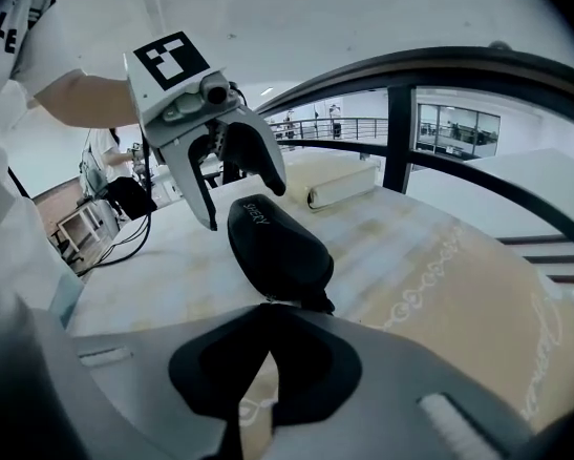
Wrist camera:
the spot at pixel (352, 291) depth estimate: 12.9 centimetres.
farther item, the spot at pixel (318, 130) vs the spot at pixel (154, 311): The spot at pixel (318, 130).
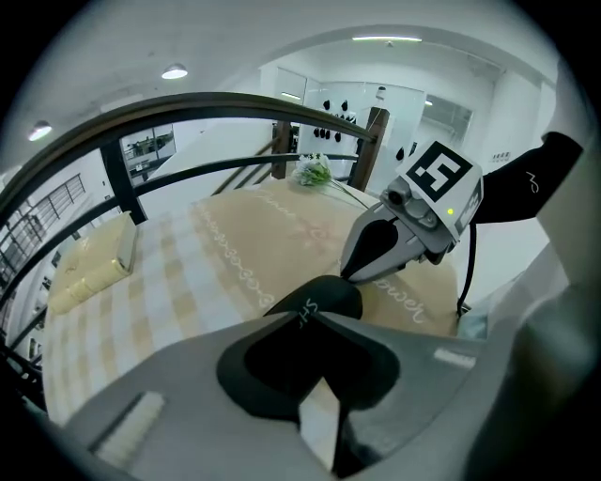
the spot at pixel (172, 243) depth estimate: 20.1 centimetres.
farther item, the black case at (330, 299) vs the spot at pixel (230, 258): The spot at pixel (230, 258).
